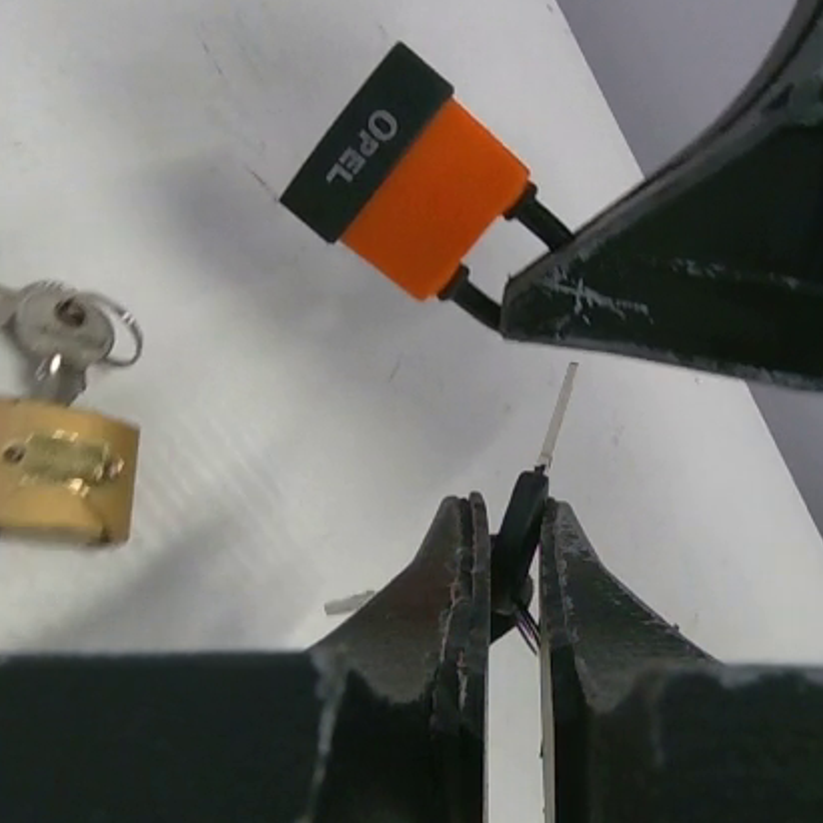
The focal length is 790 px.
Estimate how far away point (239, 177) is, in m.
0.23
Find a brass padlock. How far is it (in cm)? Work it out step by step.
Pixel: (53, 465)
Edges: (44, 535), (61, 406)
Span in the image = sqrt((61 - 44)**2 + (535 - 406)**2) = 130 px
Actual span ~ 2.6 cm
Depth = focal length * actual span / span in the image = 790 * 2.6 / 130 = 15.8 cm
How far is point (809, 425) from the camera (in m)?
0.56
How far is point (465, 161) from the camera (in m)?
0.18
